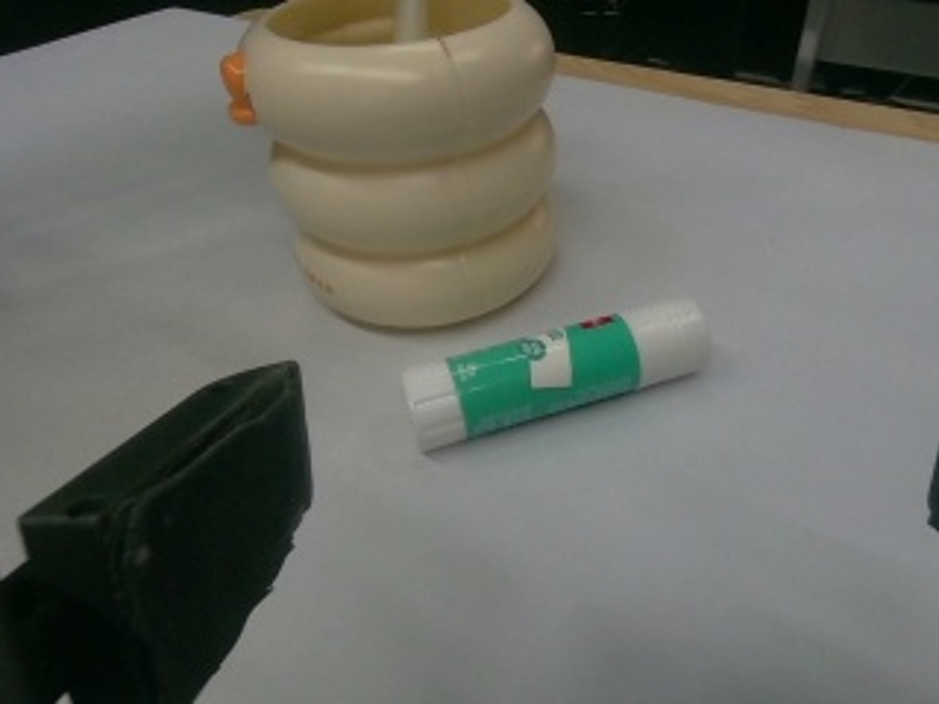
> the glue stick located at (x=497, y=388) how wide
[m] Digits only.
0.024
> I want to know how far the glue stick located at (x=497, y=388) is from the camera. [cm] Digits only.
18.5
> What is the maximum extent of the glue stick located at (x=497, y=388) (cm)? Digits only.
9.5
